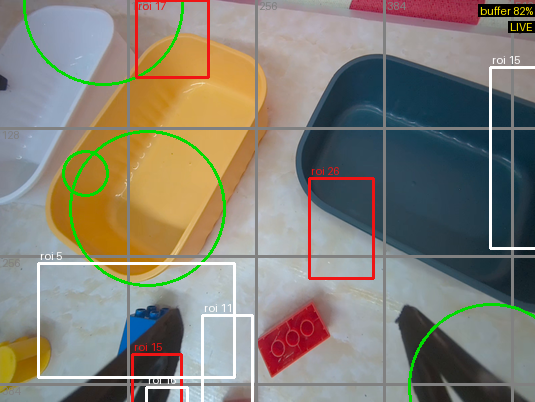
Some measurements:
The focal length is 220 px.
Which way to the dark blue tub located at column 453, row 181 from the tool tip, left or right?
right

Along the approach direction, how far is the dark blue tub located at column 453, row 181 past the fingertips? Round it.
0.16 m

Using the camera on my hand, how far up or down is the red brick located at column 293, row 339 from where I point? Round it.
down: 0.12 m

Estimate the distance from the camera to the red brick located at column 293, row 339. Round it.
0.21 m

